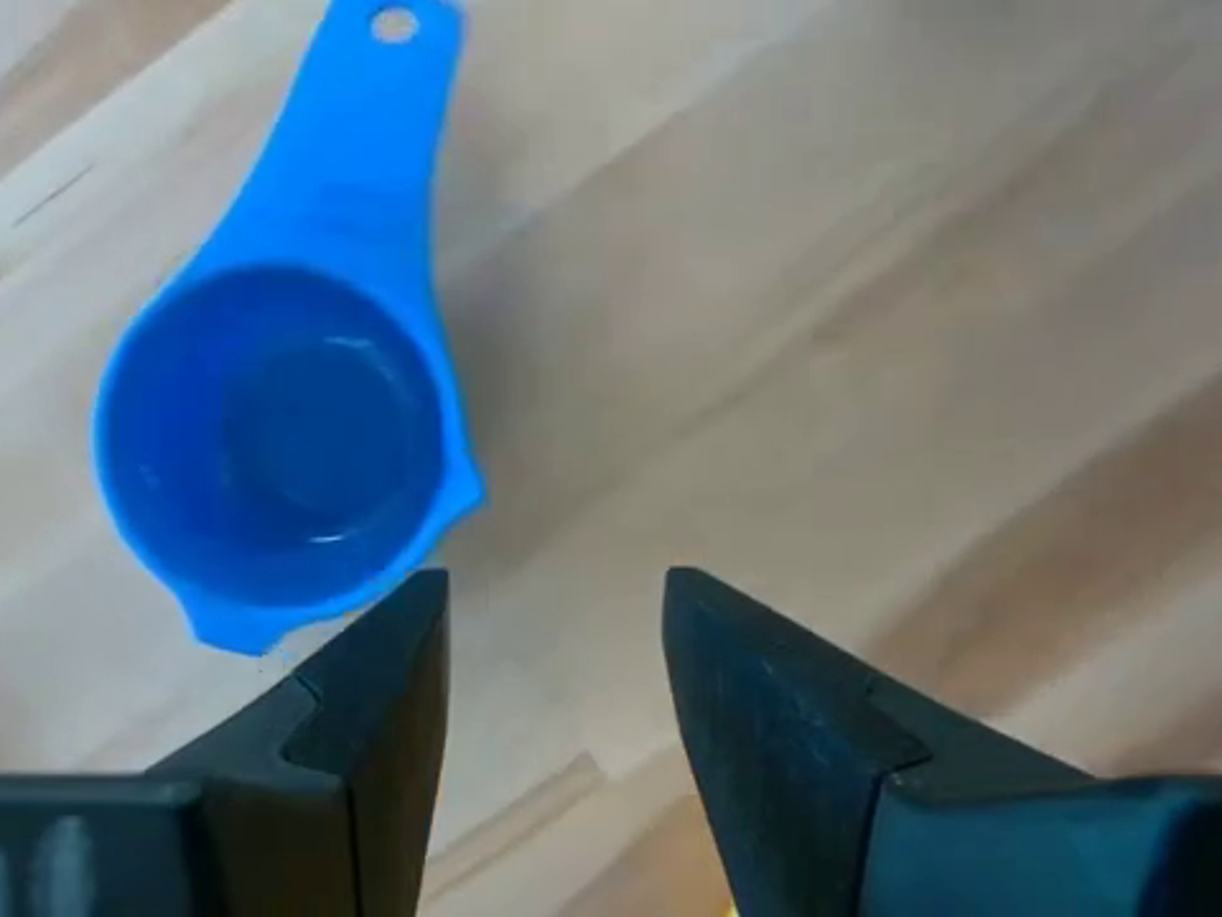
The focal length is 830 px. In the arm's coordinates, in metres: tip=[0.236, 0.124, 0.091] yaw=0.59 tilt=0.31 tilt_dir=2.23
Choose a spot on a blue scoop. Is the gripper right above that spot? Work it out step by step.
Blue scoop: at (291, 480)
Spot straight below the gripper: (542, 523)
Offset right in the picture ≈ -0.065 m
Offset up in the picture ≈ 0.011 m
Picture right, in the arm's axes = (cos(yaw), sin(yaw)) = (cos(0.59), sin(0.59)) = (0.831, 0.556)
Picture up, in the arm's axes = (-sin(yaw), cos(yaw)) = (-0.556, 0.831)
Move = offset right × picture right + offset up × picture up = -0.065 × (0.831, 0.556) + 0.011 × (-0.556, 0.831) = (-0.060, -0.027) m
Goal = tip + move = (0.236, 0.124) + (-0.060, -0.027) = (0.176, 0.097) m
Distance to move = √((-0.060)² + (-0.027)²) = 0.066 m
Lined up (within 0.02 m)? 0.066 ≥ 0.02, so no
